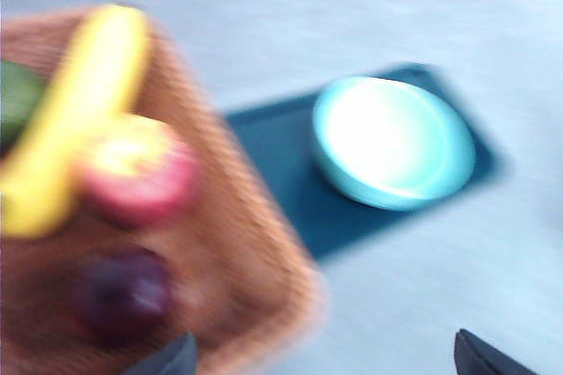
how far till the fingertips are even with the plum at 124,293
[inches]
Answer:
Around 4.2 inches forward.
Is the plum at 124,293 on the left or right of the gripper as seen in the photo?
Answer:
Hmm, left.
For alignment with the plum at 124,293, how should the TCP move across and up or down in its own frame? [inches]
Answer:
Shift 4.2 inches left and 1.6 inches down.
